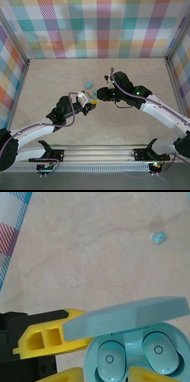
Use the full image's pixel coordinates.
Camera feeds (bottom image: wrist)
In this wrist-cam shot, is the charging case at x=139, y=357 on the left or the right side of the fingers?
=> right
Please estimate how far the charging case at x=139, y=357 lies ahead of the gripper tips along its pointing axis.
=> 2.0 cm
